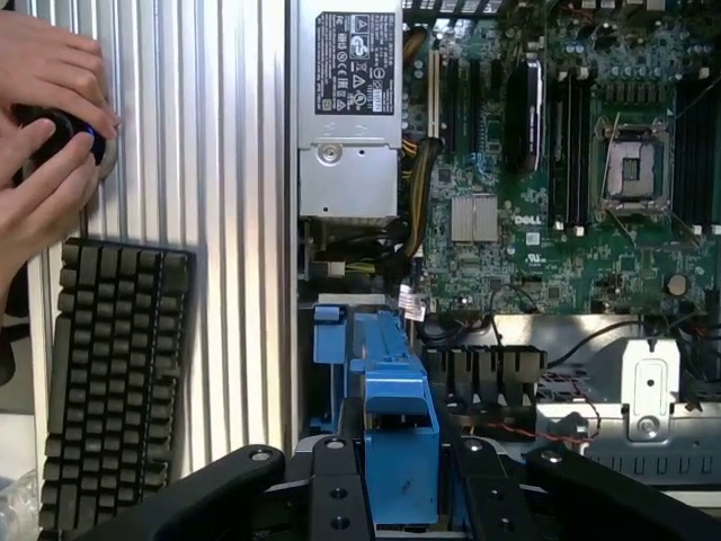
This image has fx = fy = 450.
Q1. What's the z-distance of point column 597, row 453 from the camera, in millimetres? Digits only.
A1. 363

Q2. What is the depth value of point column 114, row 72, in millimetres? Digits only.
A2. 444

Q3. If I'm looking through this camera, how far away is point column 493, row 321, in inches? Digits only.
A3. 16.2

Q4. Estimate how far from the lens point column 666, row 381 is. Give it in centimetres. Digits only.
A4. 36.1

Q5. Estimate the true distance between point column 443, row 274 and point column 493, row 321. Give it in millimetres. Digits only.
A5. 66

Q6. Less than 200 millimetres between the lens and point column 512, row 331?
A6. no

